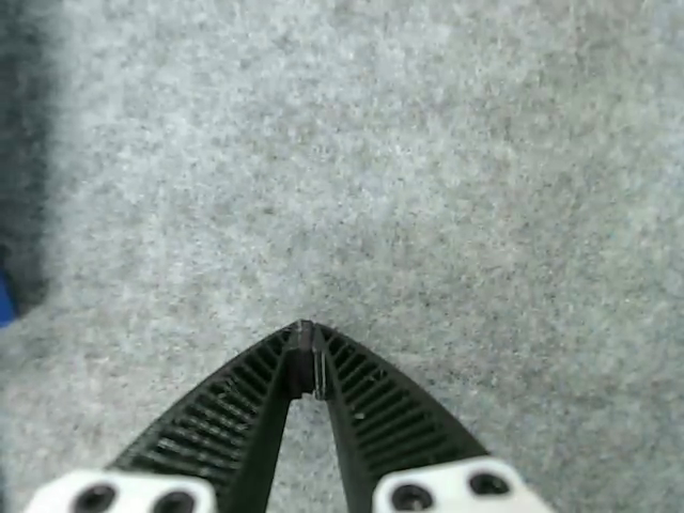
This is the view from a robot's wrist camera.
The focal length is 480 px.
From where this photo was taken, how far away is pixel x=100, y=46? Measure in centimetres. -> Roughly 12.4cm
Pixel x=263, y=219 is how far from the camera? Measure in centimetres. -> Roughly 12.6cm
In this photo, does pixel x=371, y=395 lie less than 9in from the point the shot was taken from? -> Yes
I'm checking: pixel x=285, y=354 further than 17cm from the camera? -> No
